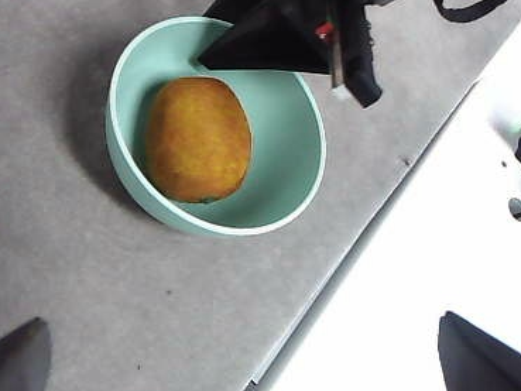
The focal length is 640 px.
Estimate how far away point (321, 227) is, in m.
0.397
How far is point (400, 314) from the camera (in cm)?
40.1
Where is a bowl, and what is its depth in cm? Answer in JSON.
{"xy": [278, 191], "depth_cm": 34.7}
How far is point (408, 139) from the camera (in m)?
0.463
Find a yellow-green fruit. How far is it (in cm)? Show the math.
Location: (199, 134)
Endpoints: (198, 78), (198, 201)
Apparent size = 201 − 78 = 123 px
True size ≈ 6.6 cm
Distance from the camera = focal length × true size ÷ apparent size = 640 × 6.6 ÷ 123 = 34.3 cm
